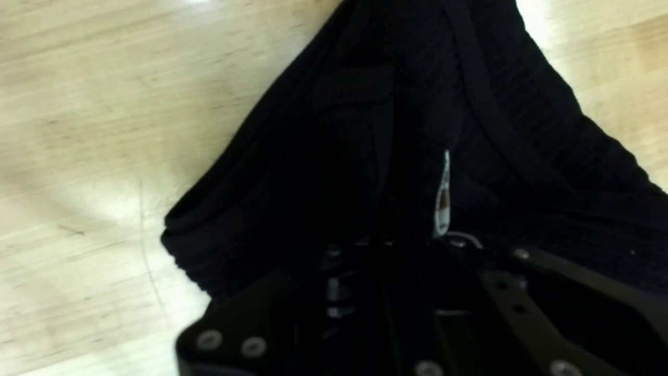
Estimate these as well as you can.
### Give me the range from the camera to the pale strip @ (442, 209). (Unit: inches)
Approximately 5.3 in.

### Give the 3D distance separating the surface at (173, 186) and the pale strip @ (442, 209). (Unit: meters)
Best guess: 0.117 m.

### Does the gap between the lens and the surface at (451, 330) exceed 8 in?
No.

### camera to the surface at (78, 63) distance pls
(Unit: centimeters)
Approximately 16.2 cm.

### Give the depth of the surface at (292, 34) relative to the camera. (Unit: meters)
Estimated at 0.174 m.

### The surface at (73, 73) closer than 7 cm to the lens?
No.

